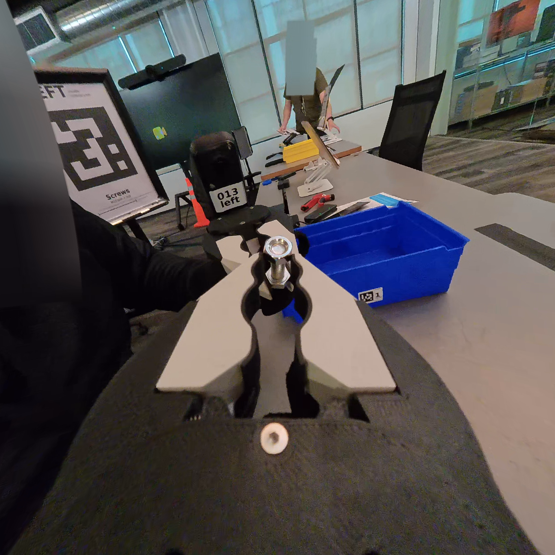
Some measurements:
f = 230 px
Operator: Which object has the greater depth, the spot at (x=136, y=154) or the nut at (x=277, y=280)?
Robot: The spot at (x=136, y=154).
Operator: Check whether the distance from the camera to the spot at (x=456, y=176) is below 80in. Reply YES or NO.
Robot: NO.
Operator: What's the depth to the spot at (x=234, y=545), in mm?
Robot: 37mm.
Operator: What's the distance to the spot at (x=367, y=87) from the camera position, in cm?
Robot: 420.4cm.
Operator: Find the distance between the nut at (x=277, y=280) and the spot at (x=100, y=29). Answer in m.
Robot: 5.318m.
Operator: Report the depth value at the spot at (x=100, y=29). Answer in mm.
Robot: 3286mm.
